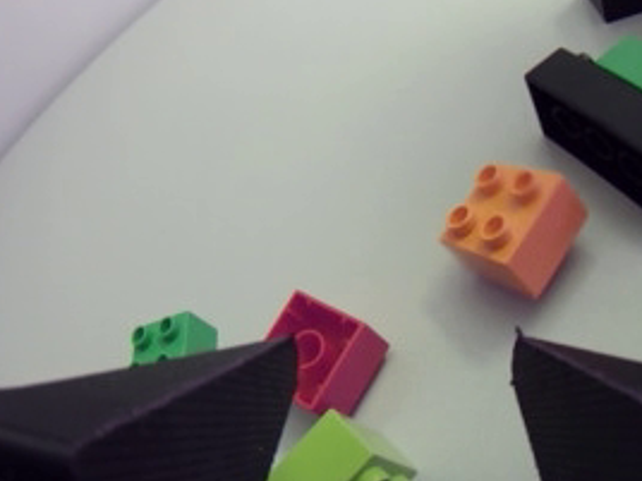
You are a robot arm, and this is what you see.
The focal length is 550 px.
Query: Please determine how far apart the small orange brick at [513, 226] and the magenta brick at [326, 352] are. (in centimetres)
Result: 6.9 cm.
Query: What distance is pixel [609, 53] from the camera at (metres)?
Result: 0.155 m.
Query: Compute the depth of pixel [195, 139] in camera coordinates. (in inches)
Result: 12.5 in.
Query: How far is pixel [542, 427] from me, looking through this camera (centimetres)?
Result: 10.5 cm.
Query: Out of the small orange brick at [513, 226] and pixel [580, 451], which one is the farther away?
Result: The small orange brick at [513, 226].
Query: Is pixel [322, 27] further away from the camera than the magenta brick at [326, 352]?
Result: Yes.
